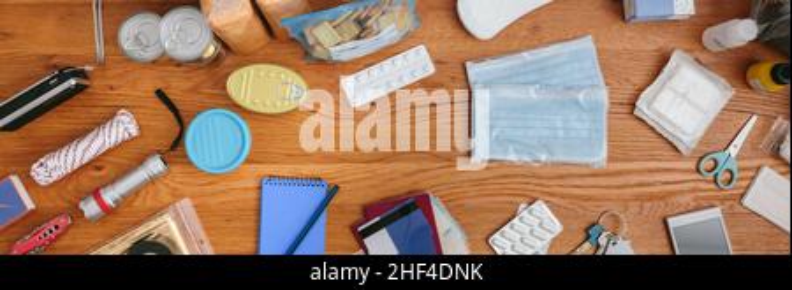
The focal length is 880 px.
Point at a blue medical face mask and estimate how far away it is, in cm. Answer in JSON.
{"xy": [541, 106], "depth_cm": 115.8}
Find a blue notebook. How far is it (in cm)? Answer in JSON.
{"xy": [291, 215], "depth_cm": 115.3}
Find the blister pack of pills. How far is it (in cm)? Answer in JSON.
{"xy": [388, 76], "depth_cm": 116.3}
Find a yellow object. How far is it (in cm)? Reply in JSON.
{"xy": [266, 88], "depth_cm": 114.9}
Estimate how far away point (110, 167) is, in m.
1.159
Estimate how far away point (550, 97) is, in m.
1.159
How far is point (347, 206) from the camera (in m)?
1.154
